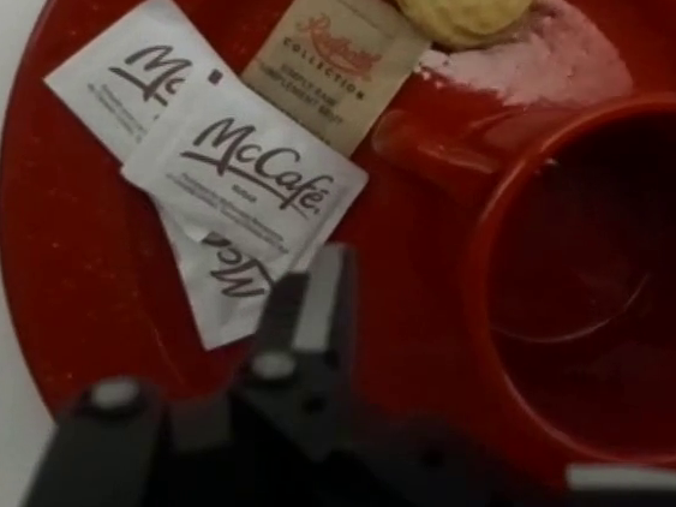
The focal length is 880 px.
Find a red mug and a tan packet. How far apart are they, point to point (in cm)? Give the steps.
Red mug: pixel (648, 268), depth ~ 28.9 cm
Tan packet: pixel (328, 70), depth ~ 27.1 cm
Difference in the image plane ~ 12.1 cm
Depth difference = 28.9 - 27.1 = 1.8 cm
Distance = sqrt(difference in the image plane**2 + depth difference**2) = sqrt(12.1**2 + 1.8**2) = 12.2 cm
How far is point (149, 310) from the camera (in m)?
0.266
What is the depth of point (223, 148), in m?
0.260
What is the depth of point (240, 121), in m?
0.261
